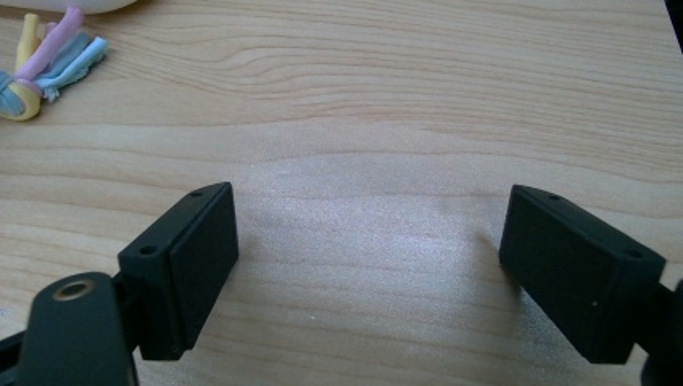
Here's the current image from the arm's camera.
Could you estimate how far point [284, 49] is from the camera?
14.1 centimeters
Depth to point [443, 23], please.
14.9 centimeters
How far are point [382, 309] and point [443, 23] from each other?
12.2 centimeters
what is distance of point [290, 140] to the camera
12.0 centimeters
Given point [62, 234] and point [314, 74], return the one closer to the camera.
Point [62, 234]
